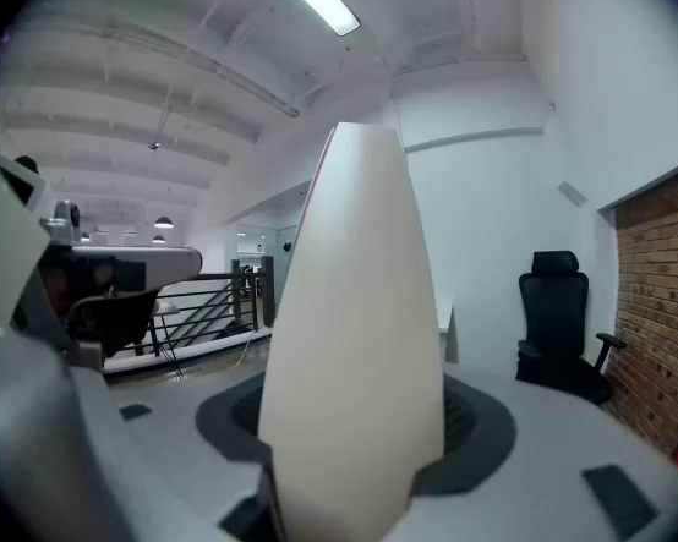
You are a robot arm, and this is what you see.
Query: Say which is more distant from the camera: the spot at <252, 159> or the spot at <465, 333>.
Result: the spot at <252, 159>
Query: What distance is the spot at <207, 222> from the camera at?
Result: 4.74 m
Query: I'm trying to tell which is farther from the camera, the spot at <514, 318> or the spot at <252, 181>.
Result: the spot at <252, 181>
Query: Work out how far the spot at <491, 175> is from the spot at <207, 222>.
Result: 6.29 m
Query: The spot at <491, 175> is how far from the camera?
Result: 1.08 m
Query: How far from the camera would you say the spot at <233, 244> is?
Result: 4.72 m
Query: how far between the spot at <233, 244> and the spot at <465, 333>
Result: 5.40 m
